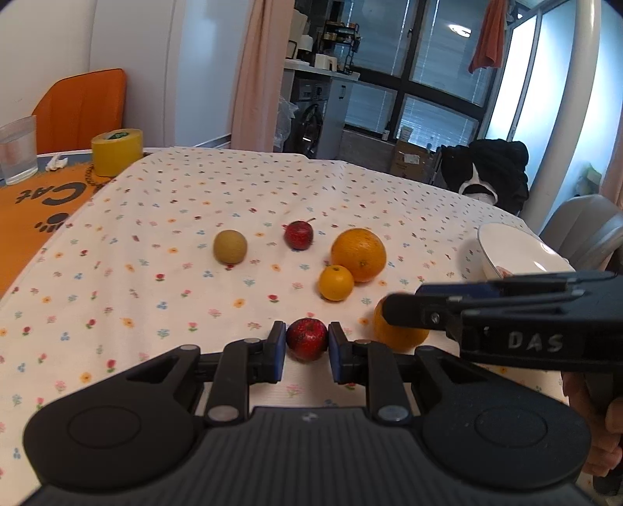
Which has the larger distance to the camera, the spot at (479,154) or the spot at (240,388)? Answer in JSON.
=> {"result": "spot at (479,154)"}
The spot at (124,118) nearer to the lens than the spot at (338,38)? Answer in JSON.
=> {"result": true}
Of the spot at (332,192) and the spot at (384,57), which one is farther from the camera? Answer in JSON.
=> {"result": "spot at (384,57)"}
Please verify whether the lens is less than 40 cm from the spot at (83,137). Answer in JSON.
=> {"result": false}
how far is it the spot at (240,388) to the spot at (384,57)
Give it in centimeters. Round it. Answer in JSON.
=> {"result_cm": 295}
